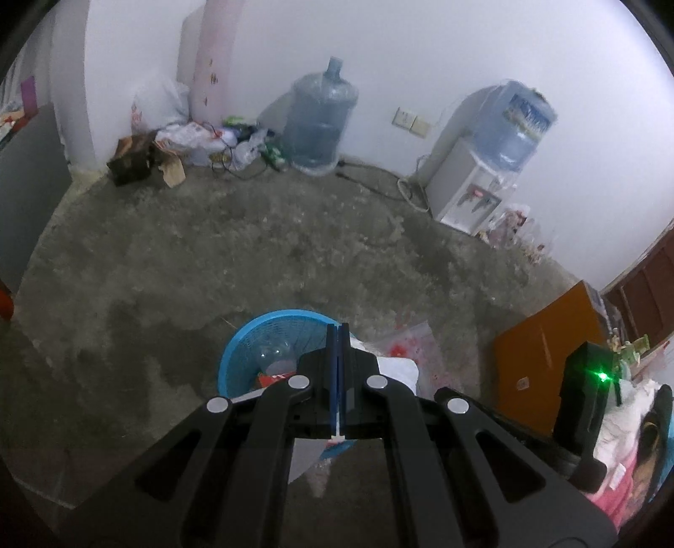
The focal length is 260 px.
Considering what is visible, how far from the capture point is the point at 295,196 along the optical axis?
0.91m

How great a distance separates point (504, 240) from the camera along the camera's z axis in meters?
1.19

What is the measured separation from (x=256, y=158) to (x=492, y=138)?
0.96 m

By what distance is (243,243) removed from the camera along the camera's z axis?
728mm

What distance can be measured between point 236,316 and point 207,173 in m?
0.59

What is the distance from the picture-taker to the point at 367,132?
42.21 inches

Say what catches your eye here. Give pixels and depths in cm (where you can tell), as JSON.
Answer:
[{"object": "white water dispenser", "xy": [468, 190]}, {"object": "grey concrete floor", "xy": [295, 253], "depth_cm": 76.8}]

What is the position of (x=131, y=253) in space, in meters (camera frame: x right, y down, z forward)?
(-0.608, -0.043, 0.577)

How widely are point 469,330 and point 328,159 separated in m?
0.88

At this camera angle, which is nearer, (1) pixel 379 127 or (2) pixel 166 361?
(2) pixel 166 361

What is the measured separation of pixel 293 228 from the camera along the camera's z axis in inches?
32.30

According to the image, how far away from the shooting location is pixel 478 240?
1174 millimetres

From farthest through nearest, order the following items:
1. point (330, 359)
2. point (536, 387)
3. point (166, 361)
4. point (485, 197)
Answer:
point (485, 197)
point (536, 387)
point (166, 361)
point (330, 359)

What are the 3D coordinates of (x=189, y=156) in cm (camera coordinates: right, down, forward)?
(-56.7, -42.5, 79.7)

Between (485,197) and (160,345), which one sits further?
(485,197)

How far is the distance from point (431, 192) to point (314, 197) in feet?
1.99

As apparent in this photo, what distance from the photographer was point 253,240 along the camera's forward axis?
0.75 metres

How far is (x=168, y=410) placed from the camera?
0.42m
